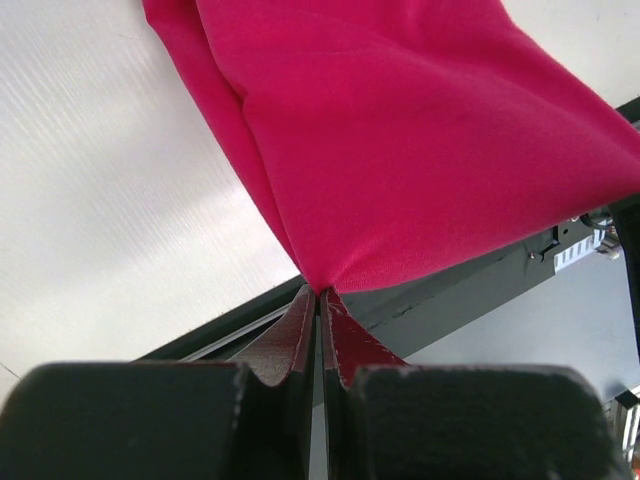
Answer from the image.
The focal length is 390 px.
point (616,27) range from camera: 32.5 cm
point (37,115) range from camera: 22.9 cm
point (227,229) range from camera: 30.3 cm
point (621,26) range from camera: 32.6 cm
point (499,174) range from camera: 14.7 cm
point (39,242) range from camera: 26.3 cm
